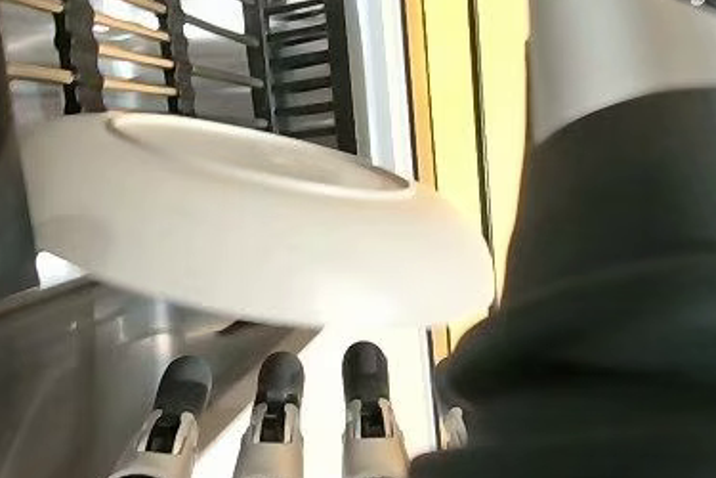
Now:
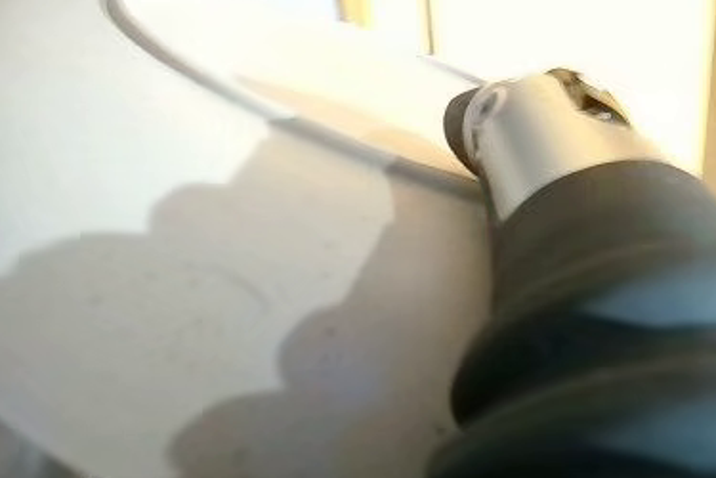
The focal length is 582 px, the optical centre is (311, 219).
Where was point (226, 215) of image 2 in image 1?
[366, 175]
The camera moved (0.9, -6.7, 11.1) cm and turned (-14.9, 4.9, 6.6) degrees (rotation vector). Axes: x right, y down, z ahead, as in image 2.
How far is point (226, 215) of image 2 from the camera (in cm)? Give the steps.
In image 1: (366, 175)
Lens distortion: small
With the camera's turn undone = (366, 175) rotated by (14.9, -4.9, -6.6) degrees = (303, 13)
Disparity in y = 13 - 215 = -202 px
Pixels from centre = 13 - 219 = -206 px
Depth = (focal length * move down - pixels from centre * move ahead) / disparity = (582 * (-6.7) - (-206) * 11.1) / (-202) = (-3899.4 - (-2286.6)) / (-202) = -1612.8 / (-202) = 8.0 cm
